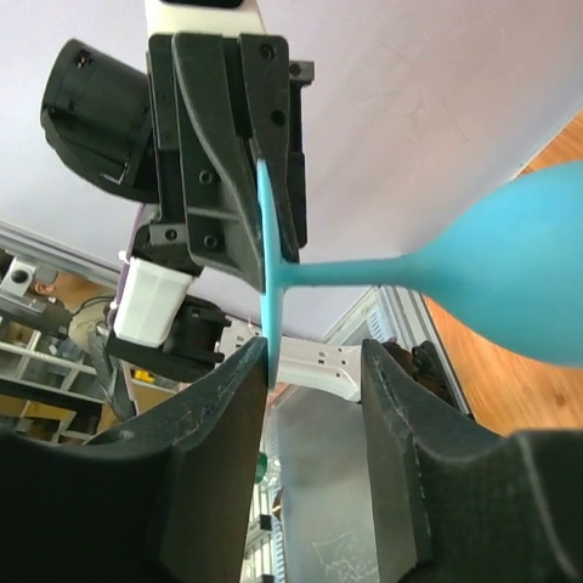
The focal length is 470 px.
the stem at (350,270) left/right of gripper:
right
